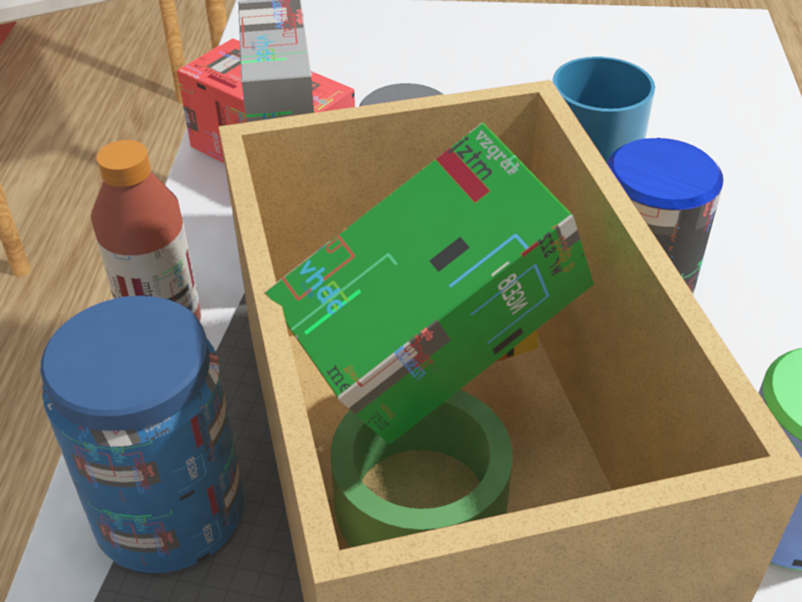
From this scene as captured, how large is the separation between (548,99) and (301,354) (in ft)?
0.76

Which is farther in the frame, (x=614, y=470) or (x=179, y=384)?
(x=614, y=470)

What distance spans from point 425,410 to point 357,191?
171 mm

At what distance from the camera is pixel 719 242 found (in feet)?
2.52

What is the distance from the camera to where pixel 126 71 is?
2092 millimetres

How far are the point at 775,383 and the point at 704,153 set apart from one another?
196 millimetres

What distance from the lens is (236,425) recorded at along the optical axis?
2.097 feet

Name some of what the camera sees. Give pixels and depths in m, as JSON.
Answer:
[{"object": "jar", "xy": [144, 431], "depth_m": 0.482}, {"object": "box", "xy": [434, 283], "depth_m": 0.454}]

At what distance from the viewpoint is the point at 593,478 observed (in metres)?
0.60

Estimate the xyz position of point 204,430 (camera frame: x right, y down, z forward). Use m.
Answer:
(-0.098, 0.064, 0.505)

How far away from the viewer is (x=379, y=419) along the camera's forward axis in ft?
1.59

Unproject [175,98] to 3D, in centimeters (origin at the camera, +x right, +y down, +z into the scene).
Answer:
(-44.8, -40.3, 201.9)

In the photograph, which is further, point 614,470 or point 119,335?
point 614,470

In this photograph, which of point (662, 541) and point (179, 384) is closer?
point (662, 541)

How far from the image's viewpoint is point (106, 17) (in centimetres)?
225.6

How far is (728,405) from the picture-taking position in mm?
438

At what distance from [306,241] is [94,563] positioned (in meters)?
0.23

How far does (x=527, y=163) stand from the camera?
63.8 cm
